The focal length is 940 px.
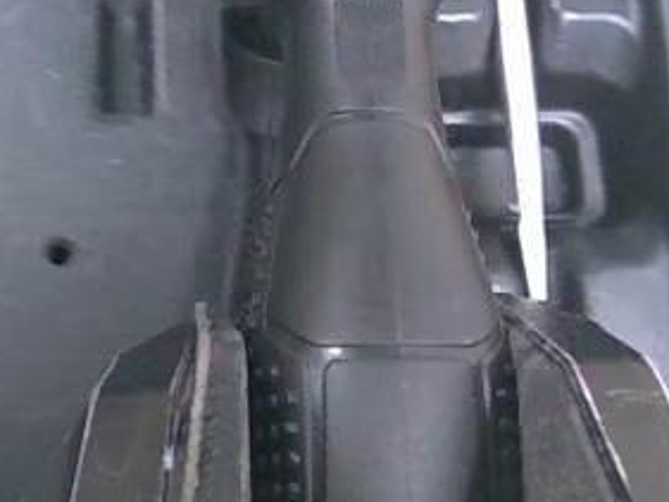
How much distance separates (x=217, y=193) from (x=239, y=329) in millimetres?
32

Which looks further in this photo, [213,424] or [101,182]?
[101,182]

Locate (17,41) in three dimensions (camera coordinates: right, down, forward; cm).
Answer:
(-4.0, -2.7, 11.8)

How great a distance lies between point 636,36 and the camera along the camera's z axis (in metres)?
0.12

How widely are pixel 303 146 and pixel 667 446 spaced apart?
0.140 feet

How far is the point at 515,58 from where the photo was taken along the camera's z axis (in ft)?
0.41

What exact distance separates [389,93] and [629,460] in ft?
0.14

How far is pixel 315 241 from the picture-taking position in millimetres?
87

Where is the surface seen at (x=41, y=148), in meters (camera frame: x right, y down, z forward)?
(-0.036, -0.013, 0.115)

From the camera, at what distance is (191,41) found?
12.1 cm

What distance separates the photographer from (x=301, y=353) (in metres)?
0.08

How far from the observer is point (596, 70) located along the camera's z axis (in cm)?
12.6

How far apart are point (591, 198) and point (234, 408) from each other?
0.07m

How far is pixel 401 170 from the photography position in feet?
0.29

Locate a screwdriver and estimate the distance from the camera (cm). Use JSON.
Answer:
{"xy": [379, 472], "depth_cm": 8.0}

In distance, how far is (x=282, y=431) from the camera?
8.2 cm

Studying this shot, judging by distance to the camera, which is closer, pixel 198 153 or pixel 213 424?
pixel 213 424
